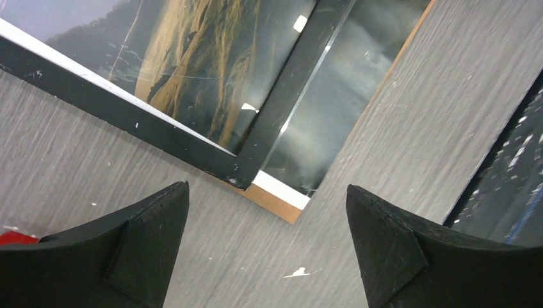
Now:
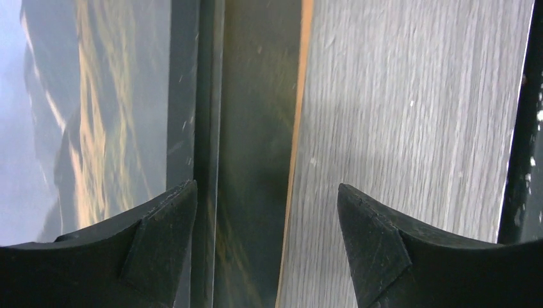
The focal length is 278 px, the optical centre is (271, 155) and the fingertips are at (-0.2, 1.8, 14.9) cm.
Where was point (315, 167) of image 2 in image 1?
[394, 88]
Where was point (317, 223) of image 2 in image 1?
[376, 129]
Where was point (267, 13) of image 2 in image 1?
out of view
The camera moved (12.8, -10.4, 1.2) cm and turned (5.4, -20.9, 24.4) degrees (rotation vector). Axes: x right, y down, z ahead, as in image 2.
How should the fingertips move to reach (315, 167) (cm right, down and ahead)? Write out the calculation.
Same point in image 1: (394, 88)
Lens distortion: small
Without the rotation = (394, 88) rotated by (-5.4, 20.9, -24.4) degrees = (488, 24)
Shift in x = 488 - 315 = 173 px
Pixels from centre = 488 - 271 = 217 px
Depth = (focal length * move right - pixels from centre * move ahead) / shift = (278 * 12.8 - 217 * 1.2) / 173 = (3558.4 - 260.4) / 173 = 3298 / 173 = 19.1 cm
Right of the camera = (x - centre x) * depth / focal length = (315 - 271) * 19.1 / 278 = 3.0 cm
Down from the camera = (y - centre y) * depth / focal length = (167 - 155) * 19.1 / 278 = 0.8 cm
Offset = (right, down, depth) - fingertips = (3.0, 0.8, 19.1) - (-0.2, 1.8, 14.9) = (3.2, -1.0, 4.2) cm
Between the fingers? no
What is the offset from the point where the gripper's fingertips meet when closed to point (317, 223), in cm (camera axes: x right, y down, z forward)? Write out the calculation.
Same point in image 1: (376, 129)
Lens distortion: small
Without the rotation = (376, 129) rotated by (-5.4, 20.9, -24.4) degrees = (490, 77)
Shift in x = 490 - 317 = 173 px
Pixels from centre = 490 - 271 = 219 px
Depth = (focal length * move right - pixels from centre * move ahead) / shift = (278 * 12.8 - 219 * 1.2) / 173 = (3558.4 - 262.8) / 173 = 3295.6 / 173 = 19.0 cm
Right of the camera = (x - centre x) * depth / focal length = (317 - 271) * 19.0 / 278 = 3.1 cm
Down from the camera = (y - centre y) * depth / focal length = (223 - 155) * 19.0 / 278 = 4.6 cm
Offset = (right, down, depth) - fingertips = (3.1, 4.6, 19.0) - (-0.2, 1.8, 14.9) = (3.3, 2.8, 4.1) cm
Between the fingers? no
